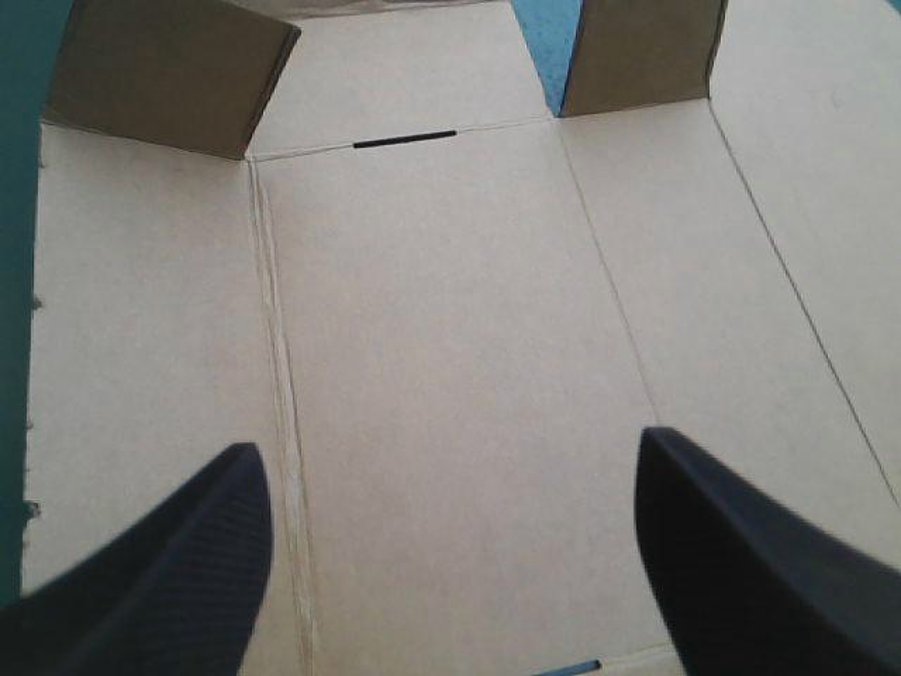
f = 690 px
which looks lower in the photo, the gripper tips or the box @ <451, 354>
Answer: In the photo, the gripper tips appear lower than the box @ <451, 354>.
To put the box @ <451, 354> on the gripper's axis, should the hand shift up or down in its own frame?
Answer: It's down.
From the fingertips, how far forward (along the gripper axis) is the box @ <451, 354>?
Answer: Close to 217 millimetres.
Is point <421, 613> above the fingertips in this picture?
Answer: No.
